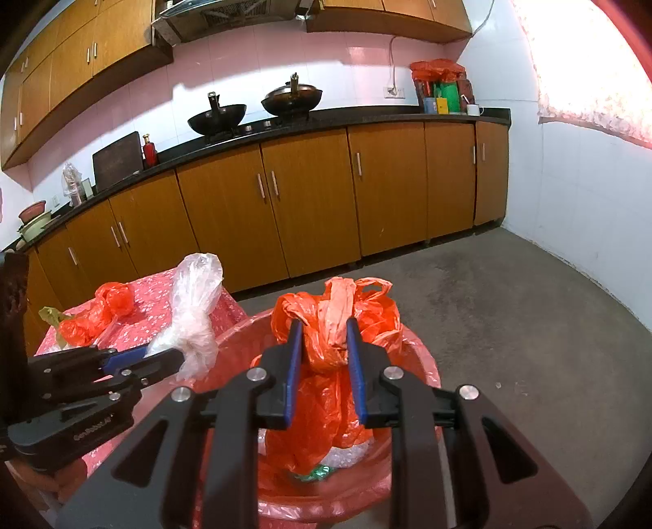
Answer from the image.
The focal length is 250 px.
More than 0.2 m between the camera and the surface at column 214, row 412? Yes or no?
No

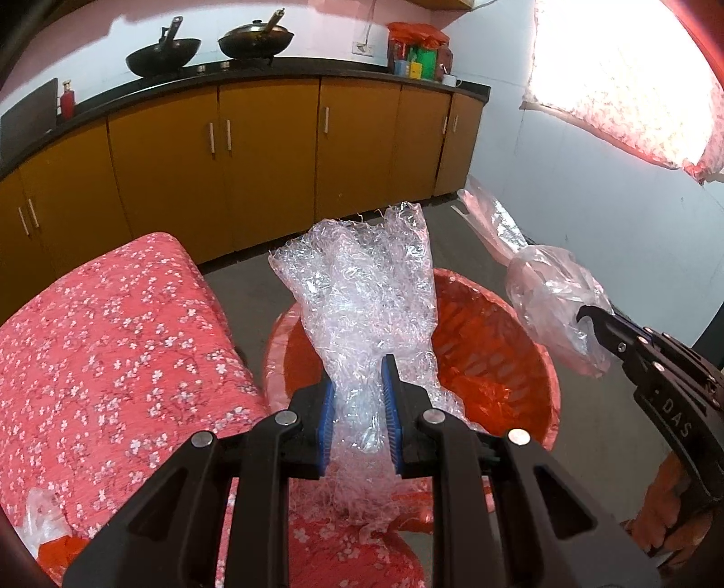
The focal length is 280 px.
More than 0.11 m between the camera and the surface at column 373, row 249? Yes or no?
Yes

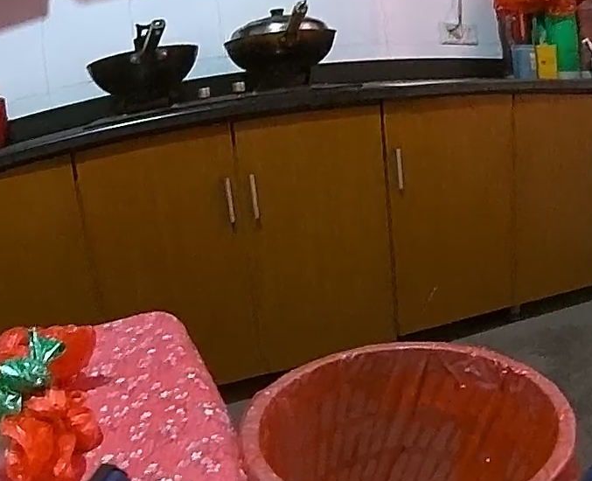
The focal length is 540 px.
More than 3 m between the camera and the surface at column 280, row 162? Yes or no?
No

